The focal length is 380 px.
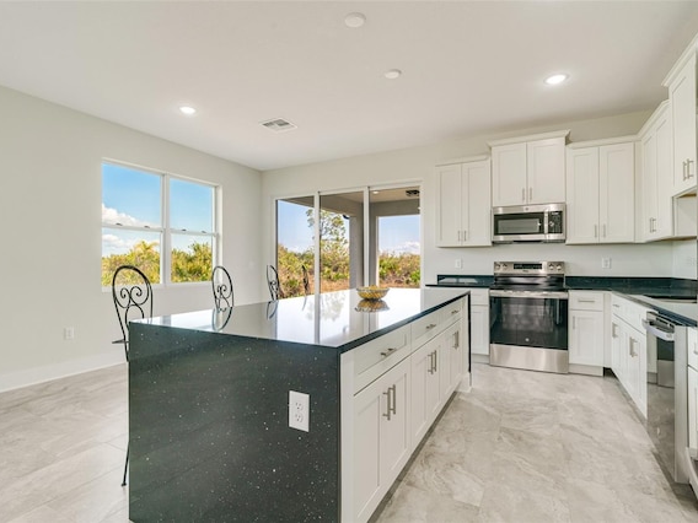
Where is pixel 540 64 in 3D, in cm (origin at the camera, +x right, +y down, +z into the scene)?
(153, -158, 307)

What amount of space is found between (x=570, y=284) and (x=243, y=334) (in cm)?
404

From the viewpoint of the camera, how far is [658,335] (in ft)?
6.87

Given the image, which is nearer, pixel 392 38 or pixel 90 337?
pixel 392 38

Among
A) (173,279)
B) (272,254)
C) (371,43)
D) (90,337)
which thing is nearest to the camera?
(371,43)

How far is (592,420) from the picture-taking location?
2777 mm

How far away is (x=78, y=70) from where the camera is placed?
3.05 m

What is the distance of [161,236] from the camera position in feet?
15.9

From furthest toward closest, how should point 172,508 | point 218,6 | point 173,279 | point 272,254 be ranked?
1. point 272,254
2. point 173,279
3. point 218,6
4. point 172,508

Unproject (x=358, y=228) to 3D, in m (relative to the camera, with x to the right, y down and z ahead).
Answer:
(0.13, -0.50, 5.75)

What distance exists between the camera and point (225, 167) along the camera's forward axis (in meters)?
5.77

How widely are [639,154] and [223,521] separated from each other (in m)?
4.58

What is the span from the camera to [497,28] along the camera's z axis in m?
2.60

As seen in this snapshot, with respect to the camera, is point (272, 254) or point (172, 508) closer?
point (172, 508)

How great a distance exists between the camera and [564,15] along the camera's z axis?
247 cm

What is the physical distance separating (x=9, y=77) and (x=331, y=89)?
280 centimetres

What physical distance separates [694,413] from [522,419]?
1.17m

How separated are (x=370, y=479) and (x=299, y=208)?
17.2 ft

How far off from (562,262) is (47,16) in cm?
510

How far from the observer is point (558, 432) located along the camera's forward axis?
101 inches

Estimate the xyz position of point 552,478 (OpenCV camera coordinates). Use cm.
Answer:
(108, 116, 205)

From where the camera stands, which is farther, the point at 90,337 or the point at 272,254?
the point at 272,254

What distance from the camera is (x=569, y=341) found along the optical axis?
390 centimetres
